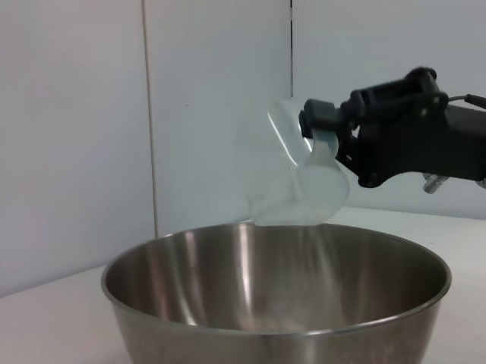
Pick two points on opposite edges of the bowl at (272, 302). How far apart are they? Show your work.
Real size ≈ 18.1 cm
Edge pixels: (105, 293), (446, 293)
Size in the image = 446 − 105 = 341 px
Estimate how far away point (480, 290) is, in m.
0.48
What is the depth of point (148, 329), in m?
0.22
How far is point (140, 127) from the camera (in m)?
0.64
